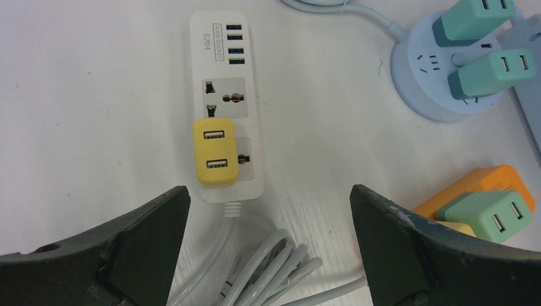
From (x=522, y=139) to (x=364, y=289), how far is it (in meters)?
0.235

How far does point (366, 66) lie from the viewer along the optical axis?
28.7 centimetres

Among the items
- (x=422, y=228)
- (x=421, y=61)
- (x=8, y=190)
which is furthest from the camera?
(x=421, y=61)

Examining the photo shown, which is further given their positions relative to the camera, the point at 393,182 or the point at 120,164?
the point at 393,182

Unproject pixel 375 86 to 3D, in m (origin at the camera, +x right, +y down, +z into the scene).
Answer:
(0.104, -0.066, 0.284)

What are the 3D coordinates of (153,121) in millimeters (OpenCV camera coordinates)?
(-99, -26, 245)

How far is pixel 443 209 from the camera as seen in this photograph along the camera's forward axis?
0.742 feet

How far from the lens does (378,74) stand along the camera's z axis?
28.8 cm

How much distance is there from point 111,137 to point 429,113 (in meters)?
0.289

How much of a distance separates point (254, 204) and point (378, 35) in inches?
8.47

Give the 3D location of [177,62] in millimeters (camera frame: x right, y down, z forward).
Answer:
(-83, -82, 259)

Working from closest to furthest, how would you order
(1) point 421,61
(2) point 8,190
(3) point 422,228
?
(3) point 422,228 < (2) point 8,190 < (1) point 421,61

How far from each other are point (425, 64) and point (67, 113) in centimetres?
31.6

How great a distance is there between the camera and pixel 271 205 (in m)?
0.246

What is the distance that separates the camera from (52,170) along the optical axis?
0.740 ft

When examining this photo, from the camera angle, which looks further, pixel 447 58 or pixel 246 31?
pixel 447 58

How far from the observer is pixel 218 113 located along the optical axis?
0.224 meters

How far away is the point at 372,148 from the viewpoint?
27.1 cm

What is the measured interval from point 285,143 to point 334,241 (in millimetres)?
96

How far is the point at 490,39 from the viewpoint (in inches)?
11.12

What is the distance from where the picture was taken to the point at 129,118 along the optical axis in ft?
0.795

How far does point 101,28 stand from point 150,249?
23.5 cm
